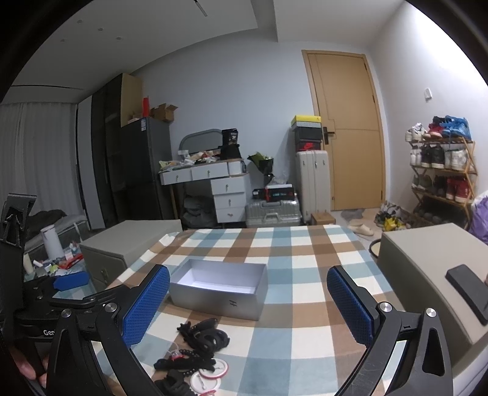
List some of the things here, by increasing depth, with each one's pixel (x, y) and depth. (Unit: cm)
1. black hair tie: [193, 362]; 19.3 cm
2. gray rectangular box: [237, 290]; 37.5 cm
3. gray rectangular box: [108, 253]; 50.9 cm
4. yellow shoe box: [303, 118]; 159.4 cm
5. silver suitcase: [259, 213]; 160.7 cm
6. black refrigerator: [145, 142]; 179.4 cm

